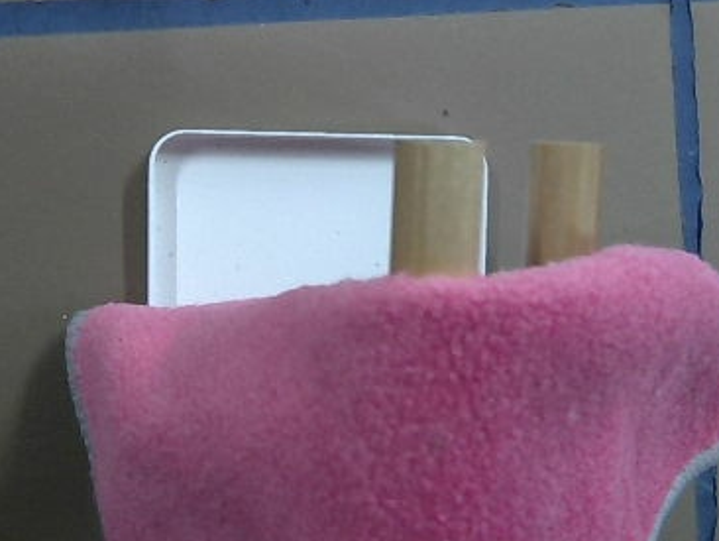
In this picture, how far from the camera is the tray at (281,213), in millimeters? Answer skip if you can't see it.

280 millimeters

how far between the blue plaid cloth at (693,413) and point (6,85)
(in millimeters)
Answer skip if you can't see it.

skip

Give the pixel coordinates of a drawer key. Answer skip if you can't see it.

skip

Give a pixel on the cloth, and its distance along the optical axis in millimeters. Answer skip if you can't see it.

(401,486), 152 millimeters

